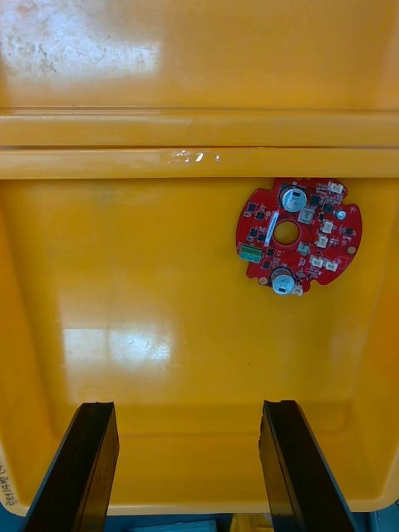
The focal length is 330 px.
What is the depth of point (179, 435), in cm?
33.7
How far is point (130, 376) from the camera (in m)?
0.31
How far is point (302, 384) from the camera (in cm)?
31.4
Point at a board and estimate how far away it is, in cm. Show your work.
Pixel: (265, 224)
Endpoints: (235, 236), (361, 236)
Apparent span = 361 - 235 = 126 px
Actual span ~ 9.2 cm
Depth = focal length * actual span / apparent span = 330 * 9.2 / 126 = 24.1 cm
